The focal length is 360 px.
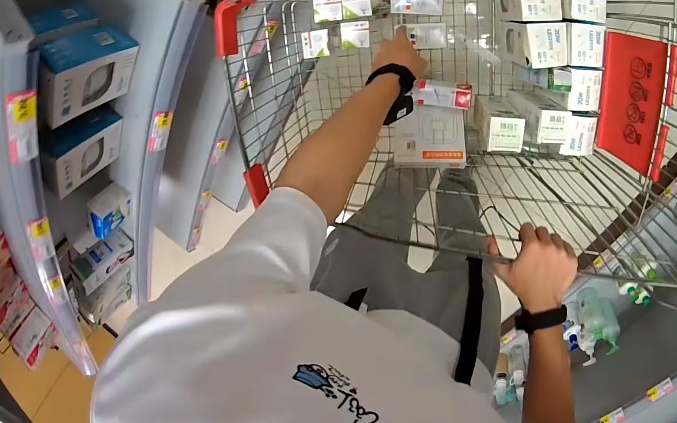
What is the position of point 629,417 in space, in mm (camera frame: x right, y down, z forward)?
(793, 621, 629)

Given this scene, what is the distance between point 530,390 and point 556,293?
144mm

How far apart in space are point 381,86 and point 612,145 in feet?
1.382

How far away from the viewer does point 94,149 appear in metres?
0.557

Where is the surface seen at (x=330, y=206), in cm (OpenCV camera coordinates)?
(-0.8, -0.6, 37.4)

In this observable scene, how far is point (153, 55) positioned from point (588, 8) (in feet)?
2.391

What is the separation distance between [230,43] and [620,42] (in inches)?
24.03

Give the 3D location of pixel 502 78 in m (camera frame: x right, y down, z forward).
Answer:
(0.338, -0.287, 0.656)

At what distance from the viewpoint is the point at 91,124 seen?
53.5cm

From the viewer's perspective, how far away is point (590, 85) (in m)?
0.476

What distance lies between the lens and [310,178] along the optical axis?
1.153 feet

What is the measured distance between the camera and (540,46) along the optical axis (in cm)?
46.1

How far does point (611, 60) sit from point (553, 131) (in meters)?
0.169

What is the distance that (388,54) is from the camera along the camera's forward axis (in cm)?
52.4

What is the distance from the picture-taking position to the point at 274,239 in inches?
11.11

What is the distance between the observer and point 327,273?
621 millimetres

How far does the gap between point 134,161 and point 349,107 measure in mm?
492

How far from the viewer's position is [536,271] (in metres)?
0.412
